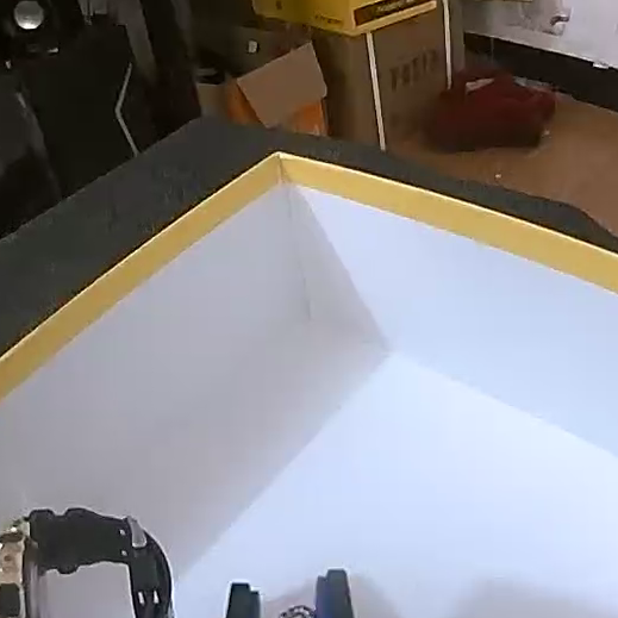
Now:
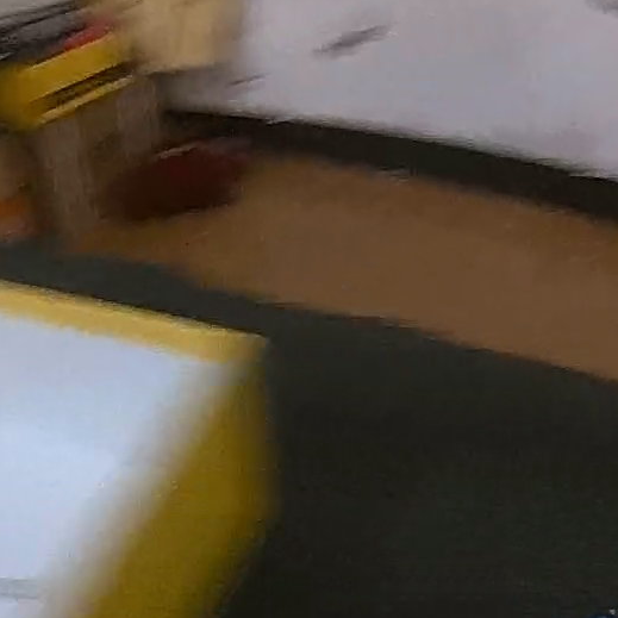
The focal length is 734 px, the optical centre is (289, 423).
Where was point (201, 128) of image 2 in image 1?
[503, 62]
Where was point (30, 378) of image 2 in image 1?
[479, 322]
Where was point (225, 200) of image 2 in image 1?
[532, 141]
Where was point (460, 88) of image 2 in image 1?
out of view
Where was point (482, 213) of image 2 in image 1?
out of view
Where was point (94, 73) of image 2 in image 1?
out of view
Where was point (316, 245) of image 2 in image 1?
out of view
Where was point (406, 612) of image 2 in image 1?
out of view
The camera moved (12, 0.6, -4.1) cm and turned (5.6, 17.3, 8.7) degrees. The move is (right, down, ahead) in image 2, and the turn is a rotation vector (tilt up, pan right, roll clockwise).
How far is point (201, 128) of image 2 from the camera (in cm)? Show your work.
Same point in image 1: (503, 62)
Lens distortion: too large to triangulate
Estimated depth ≈ 173.3 cm
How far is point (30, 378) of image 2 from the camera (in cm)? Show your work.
Same point in image 1: (479, 322)
Lens distortion: too large to triangulate
Estimated depth ≈ 37.7 cm
